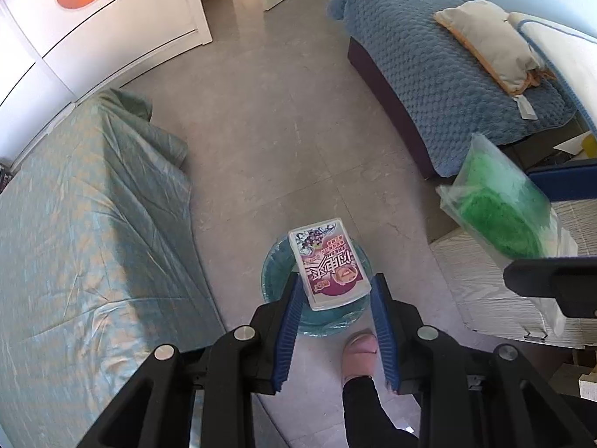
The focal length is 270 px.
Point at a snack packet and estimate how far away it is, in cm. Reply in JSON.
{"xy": [334, 278], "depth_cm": 12.2}
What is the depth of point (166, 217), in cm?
62.6
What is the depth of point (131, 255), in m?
0.416
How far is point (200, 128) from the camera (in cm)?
89.4
